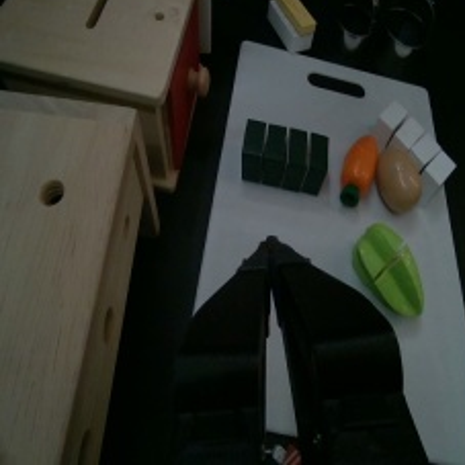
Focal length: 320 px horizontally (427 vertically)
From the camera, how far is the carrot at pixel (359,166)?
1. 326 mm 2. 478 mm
1
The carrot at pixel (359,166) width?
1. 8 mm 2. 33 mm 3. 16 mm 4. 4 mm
2
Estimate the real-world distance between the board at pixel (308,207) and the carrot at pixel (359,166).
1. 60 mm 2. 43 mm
1
